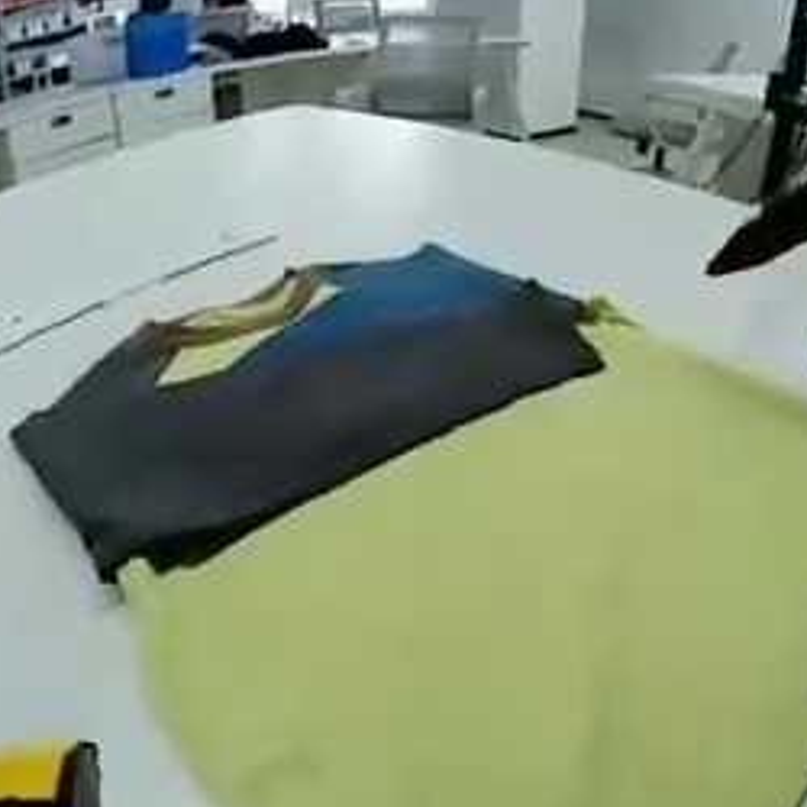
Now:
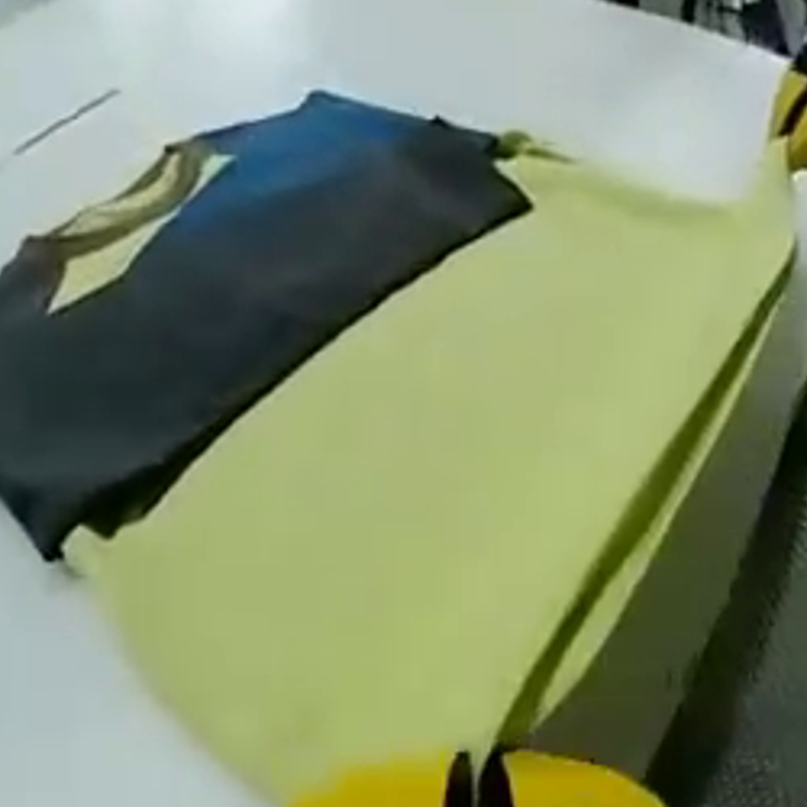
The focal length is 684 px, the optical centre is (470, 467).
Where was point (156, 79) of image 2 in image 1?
[306, 229]
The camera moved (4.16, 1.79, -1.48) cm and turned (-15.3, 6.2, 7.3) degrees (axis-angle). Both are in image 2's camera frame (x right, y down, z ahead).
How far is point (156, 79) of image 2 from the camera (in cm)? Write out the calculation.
Same point in image 1: (306, 229)
Lens distortion: too large to triangulate
Depth by eye ≈ 47.5 cm
